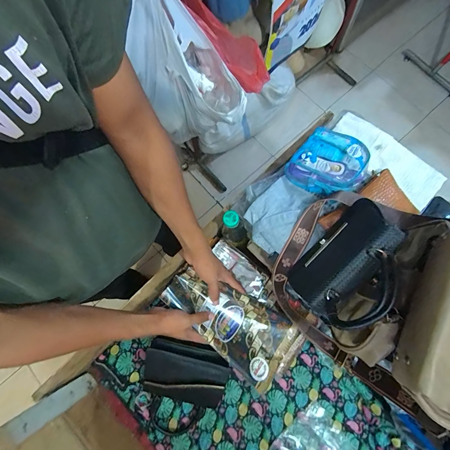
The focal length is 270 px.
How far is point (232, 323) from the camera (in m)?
0.57
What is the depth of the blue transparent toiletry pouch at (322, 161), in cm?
51.9
